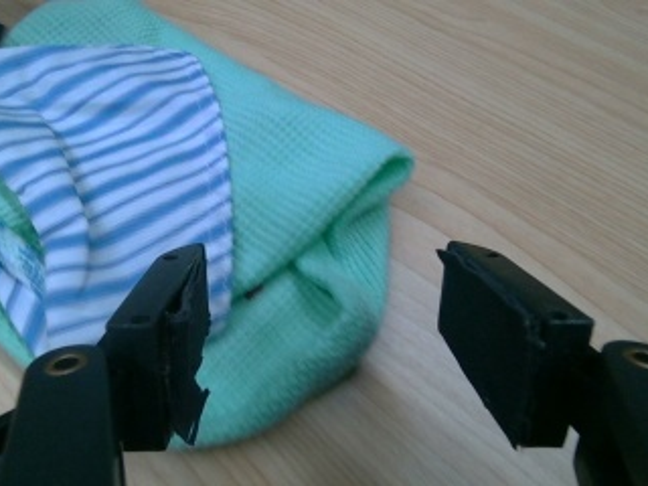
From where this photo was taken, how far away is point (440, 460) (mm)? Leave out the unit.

120

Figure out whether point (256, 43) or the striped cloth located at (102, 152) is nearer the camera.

striped cloth located at (102, 152)

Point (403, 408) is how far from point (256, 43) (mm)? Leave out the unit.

166

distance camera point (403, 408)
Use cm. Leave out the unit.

12.6

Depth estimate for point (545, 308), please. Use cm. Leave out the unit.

7.1

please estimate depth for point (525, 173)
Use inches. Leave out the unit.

6.8

